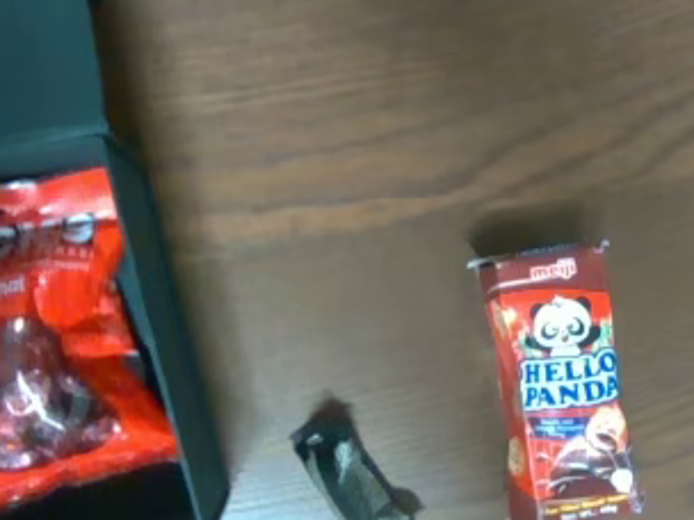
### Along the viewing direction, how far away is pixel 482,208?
Approx. 418mm

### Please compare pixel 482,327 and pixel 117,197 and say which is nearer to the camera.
Pixel 117,197

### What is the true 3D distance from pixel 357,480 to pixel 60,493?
Approx. 149mm

